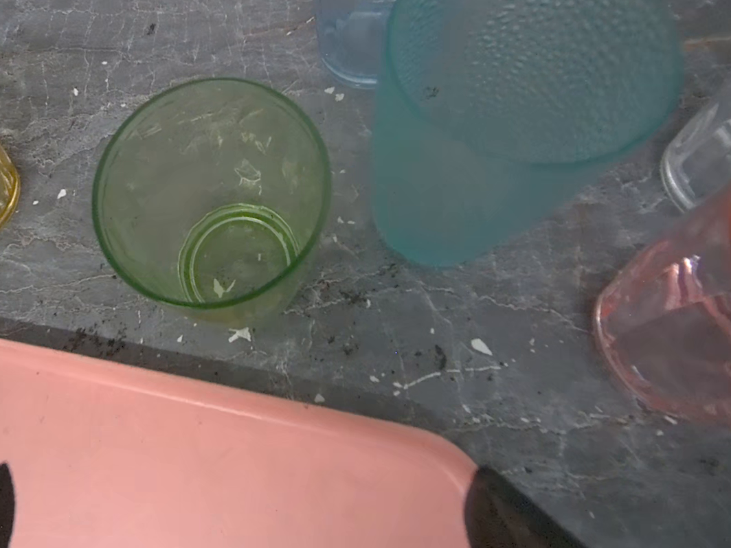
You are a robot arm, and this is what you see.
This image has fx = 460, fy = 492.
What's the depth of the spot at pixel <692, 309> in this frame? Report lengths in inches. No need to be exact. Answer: About 7 inches.
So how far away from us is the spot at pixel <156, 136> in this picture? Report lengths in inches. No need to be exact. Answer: Close to 6 inches.
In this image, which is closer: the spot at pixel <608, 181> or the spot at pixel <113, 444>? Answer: Going with the spot at pixel <113, 444>.
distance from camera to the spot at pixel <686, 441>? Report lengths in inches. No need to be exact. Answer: About 9 inches.
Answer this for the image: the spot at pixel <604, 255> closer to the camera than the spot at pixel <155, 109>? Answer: nope
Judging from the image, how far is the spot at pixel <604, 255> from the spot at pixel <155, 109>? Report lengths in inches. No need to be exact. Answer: Close to 9 inches.
